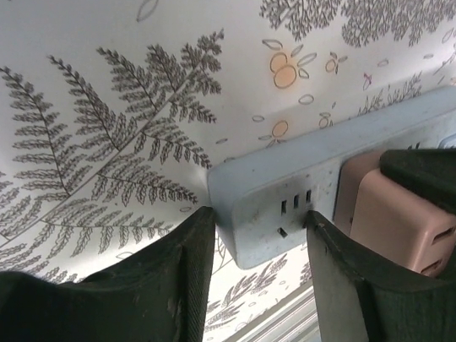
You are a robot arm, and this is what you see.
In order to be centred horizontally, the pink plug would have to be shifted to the left.
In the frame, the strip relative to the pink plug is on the left.
